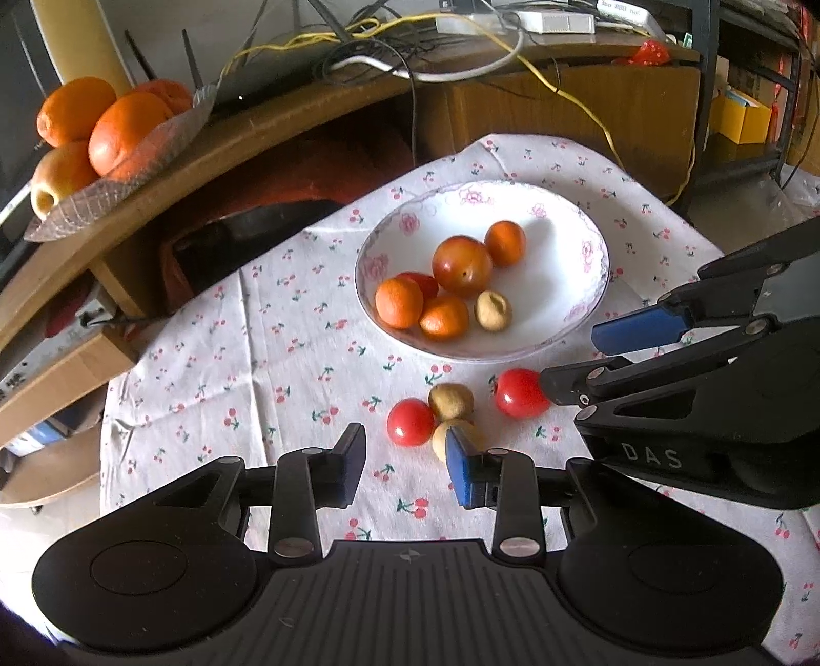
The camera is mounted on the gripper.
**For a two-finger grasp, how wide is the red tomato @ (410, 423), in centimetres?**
~2.7 centimetres

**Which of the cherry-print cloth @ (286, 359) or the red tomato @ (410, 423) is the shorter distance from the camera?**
the red tomato

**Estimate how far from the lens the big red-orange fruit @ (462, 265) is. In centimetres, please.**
~24.4 centimetres

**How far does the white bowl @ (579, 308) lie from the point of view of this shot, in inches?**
~8.7 inches

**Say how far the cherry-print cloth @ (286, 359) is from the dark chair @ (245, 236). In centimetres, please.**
~21.7 centimetres

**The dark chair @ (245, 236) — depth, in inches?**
~16.1 inches

